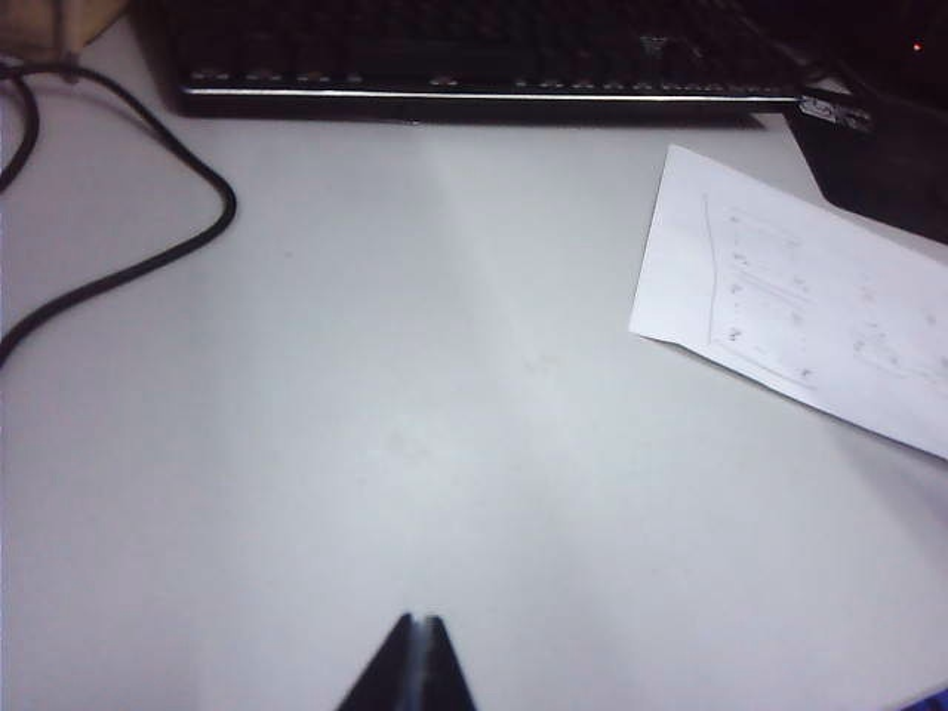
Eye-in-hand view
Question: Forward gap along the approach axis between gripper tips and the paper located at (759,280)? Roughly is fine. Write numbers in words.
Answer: two hundred seventy-three millimetres

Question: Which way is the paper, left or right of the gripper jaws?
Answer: right

